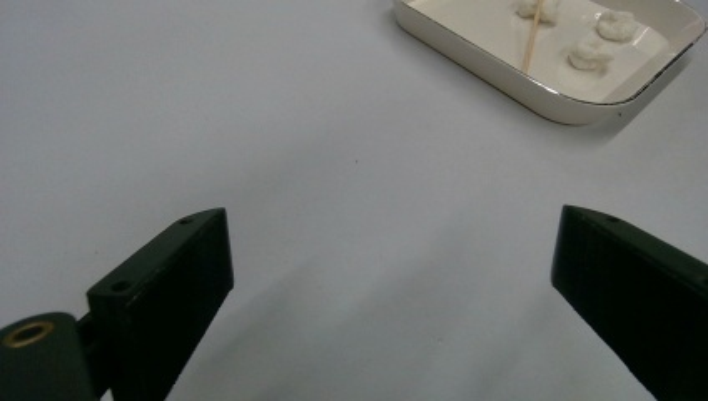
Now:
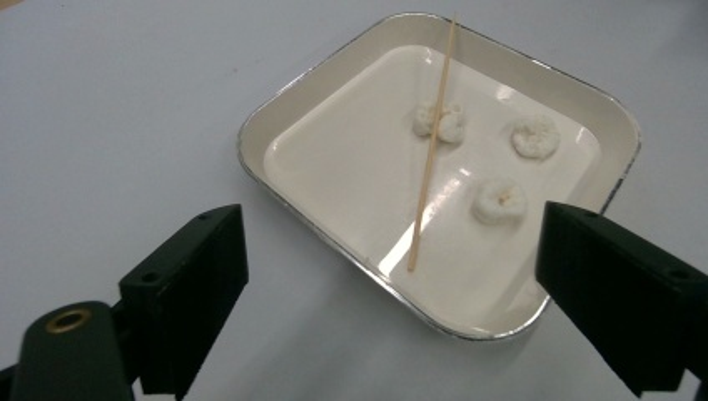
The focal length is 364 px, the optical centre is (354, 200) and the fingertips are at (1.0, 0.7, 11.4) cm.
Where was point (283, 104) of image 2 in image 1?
out of view
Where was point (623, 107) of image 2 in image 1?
[691, 8]
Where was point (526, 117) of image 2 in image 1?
[610, 12]
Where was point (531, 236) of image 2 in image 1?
[613, 83]
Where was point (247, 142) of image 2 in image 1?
out of view
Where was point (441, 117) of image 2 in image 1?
[544, 0]
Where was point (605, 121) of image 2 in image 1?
[673, 21]
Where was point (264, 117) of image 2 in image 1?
out of view
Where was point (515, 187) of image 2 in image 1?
[604, 45]
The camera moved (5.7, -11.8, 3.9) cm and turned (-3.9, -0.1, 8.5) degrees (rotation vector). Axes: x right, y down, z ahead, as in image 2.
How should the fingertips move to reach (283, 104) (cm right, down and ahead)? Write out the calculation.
Match in image 1: out of view, so can't triangulate
Estimated depth ≈ 18.5 cm
Right of the camera = (x − centre x) × depth / focal length = (283 − 354) × 18.5 / 364 = -3.6 cm
Down from the camera = (y − centre y) × depth / focal length = (104 − 200) × 18.5 / 364 = -4.9 cm
From the fingertips = (right, down, depth) − fingertips = (-3.6, -4.9, 18.5) − (1.0, 0.7, 11.4) = (-4.6, -5.6, 7.1) cm
If I closed now, would that point be between the fingertips? no
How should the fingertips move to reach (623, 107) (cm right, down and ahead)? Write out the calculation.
Match in image 1: (691, 8)
Lens distortion: small
Corrected for the turn = (691, 8) rotated by (3.9, 0.1, -8.5) degrees = (672, -76)
Disparity in y = -76 − 107 = -183 px
Pixels from centre = -76 − 200 = -276 px
Depth = (focal length × move down − pixels from centre × move ahead) / disparity = (364 × (-11.8) − (-276) × 3.9) / (-183) = (-4295.2 − (-1076.4)) / (-183) = -3218.8 / (-183) = 17.6 cm
Right of the camera ≈ 13.2 cm
Down from the camera ≈ -4.6 cm
From the fingertips = (right, down, depth) − fingertips = (13.2, -4.6, 17.6) − (1.0, 0.7, 11.4) = (12.2, -5.3, 6.2) cm
If I closed now, would that point be between the fingertips? no
